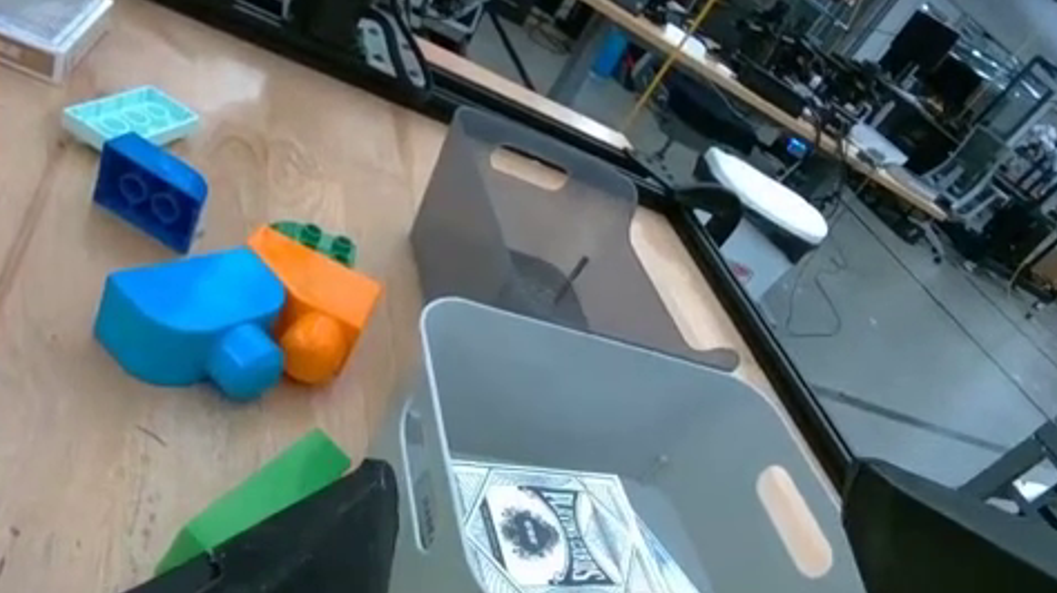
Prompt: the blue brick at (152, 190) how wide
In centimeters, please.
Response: 4.9 centimeters.

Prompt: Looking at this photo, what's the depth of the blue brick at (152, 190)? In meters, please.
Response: 0.323 meters.

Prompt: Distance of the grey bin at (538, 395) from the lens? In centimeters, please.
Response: 32.5 centimeters.

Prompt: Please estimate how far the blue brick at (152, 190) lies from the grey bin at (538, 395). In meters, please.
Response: 0.197 meters.

